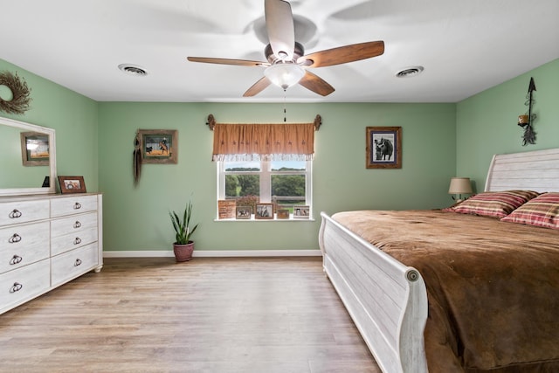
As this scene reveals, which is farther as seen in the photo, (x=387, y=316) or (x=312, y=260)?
(x=312, y=260)

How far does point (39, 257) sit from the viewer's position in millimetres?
2457

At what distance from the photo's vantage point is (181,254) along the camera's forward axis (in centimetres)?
360

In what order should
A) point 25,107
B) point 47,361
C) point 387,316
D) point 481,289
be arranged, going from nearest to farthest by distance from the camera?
point 481,289, point 387,316, point 47,361, point 25,107

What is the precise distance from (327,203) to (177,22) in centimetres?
291

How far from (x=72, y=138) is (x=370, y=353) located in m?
4.11

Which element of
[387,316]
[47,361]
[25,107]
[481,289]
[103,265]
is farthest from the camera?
[103,265]

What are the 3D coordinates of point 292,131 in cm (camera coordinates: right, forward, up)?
(19, 382, 82)

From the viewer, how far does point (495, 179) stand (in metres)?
3.12

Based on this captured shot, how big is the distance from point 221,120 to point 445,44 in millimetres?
2837

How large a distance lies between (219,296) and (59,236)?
180 centimetres

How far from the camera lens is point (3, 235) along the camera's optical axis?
84.0 inches

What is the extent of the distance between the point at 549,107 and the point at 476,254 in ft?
8.20

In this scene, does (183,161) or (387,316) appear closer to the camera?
(387,316)

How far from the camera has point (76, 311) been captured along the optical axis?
7.48 feet

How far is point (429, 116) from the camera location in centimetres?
389

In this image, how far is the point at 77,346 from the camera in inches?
71.2

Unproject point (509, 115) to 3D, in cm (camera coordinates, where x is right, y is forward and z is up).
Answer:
(272, 304, 84)

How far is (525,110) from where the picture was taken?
285 cm

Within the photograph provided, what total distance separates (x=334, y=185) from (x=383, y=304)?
2.61 m

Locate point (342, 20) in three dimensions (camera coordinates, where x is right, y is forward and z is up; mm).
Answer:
(460, 1867, 1204)

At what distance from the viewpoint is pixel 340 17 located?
1835mm

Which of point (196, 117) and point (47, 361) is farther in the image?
point (196, 117)
